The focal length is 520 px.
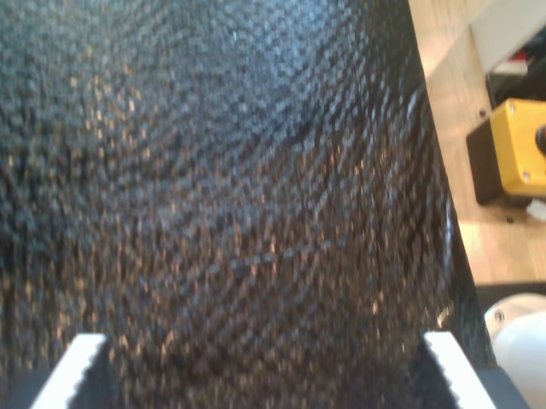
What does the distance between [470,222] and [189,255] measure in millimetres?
264

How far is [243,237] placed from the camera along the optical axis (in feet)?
0.959

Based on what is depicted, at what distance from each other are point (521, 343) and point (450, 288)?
0.106 metres

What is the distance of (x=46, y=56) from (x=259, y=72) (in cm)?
12.9

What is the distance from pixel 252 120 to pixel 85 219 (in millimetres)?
116

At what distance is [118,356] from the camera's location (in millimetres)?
254

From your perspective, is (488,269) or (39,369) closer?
(39,369)

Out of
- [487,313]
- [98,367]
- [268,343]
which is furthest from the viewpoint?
[487,313]

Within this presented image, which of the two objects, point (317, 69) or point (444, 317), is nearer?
point (444, 317)

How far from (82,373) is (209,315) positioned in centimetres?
16.0

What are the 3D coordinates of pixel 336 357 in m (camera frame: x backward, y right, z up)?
(-0.276, 0.033, -0.079)

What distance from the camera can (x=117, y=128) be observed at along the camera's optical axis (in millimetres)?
302

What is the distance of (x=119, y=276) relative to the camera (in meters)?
0.269

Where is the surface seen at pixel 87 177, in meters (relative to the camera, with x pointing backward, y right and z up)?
(-0.287, -0.102, 0.017)

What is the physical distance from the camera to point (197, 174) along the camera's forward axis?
30.3 centimetres

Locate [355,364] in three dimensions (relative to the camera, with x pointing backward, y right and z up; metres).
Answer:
(-0.277, 0.043, -0.083)

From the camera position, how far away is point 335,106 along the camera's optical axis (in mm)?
346

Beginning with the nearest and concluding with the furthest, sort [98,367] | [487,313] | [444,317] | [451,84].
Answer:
[98,367]
[444,317]
[487,313]
[451,84]

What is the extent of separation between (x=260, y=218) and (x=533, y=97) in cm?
33.1

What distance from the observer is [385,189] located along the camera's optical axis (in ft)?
1.082

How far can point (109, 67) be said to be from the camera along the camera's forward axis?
1.036 ft

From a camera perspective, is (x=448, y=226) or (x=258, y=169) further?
(x=448, y=226)

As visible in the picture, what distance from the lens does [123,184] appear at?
0.291m
